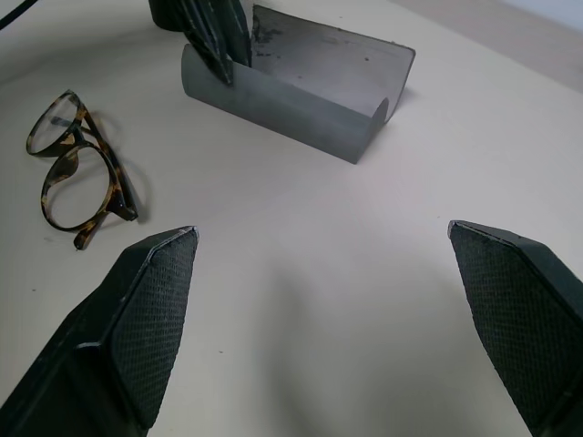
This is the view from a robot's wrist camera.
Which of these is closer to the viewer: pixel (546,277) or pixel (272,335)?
The closer one is pixel (546,277).
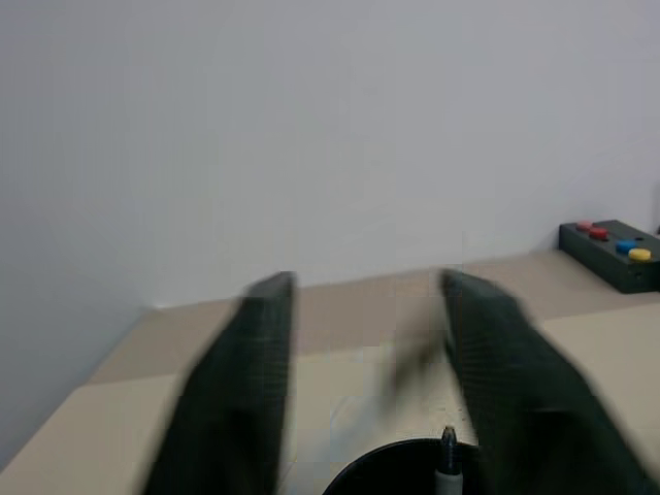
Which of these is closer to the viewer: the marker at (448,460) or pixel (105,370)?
The closer one is the marker at (448,460).
